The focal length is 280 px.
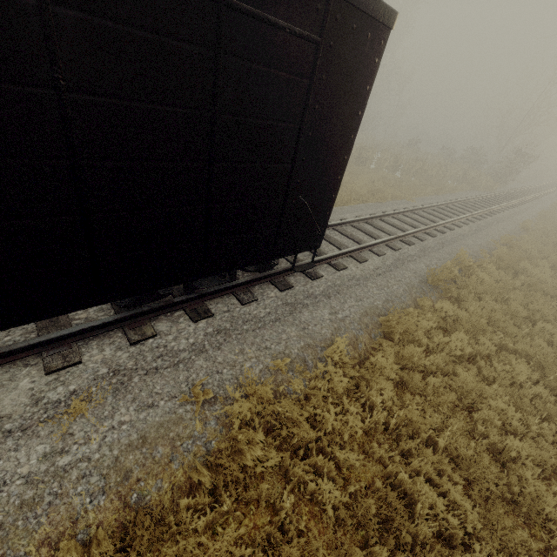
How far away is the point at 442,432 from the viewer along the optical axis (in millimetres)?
4652

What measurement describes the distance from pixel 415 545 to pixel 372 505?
0.73m

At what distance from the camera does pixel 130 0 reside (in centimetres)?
213

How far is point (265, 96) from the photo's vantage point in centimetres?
324

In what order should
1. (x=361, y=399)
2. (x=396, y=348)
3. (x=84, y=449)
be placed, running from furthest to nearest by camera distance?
(x=396, y=348), (x=361, y=399), (x=84, y=449)

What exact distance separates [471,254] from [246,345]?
1062 centimetres

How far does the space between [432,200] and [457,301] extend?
10.9 m

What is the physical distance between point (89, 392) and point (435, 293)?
342 inches

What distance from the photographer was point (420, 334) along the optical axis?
6.45 m

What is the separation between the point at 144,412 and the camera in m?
3.69

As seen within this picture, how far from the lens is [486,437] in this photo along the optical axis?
4898 millimetres

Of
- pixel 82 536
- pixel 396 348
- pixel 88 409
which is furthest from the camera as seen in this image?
pixel 396 348

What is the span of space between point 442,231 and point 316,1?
11339 millimetres

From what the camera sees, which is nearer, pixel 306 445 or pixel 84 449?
pixel 84 449

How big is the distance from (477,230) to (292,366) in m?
13.7

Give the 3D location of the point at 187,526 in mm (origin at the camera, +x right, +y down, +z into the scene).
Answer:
(-1032, 2810, 3160)

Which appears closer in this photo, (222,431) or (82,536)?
(82,536)

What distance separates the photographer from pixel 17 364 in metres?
3.72

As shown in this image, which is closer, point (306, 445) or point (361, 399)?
point (306, 445)

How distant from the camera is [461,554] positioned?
3.36m

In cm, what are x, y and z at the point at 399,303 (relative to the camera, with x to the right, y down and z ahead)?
(315, 65, 729)

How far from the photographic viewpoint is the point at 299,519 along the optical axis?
353 centimetres

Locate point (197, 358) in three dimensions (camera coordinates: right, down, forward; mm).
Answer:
(-1330, 1301, 4551)
